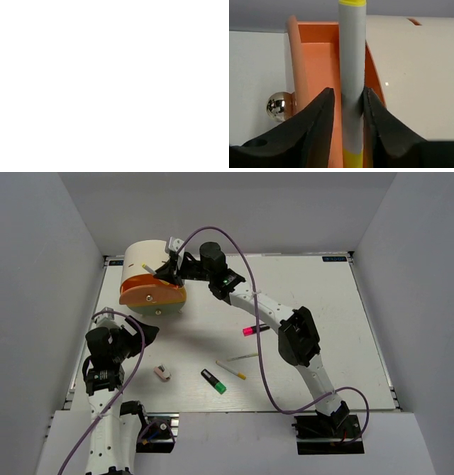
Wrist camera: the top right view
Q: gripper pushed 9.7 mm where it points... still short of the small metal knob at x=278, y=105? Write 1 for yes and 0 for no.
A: 1
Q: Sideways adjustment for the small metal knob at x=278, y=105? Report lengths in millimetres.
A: 54 mm left, roughly.
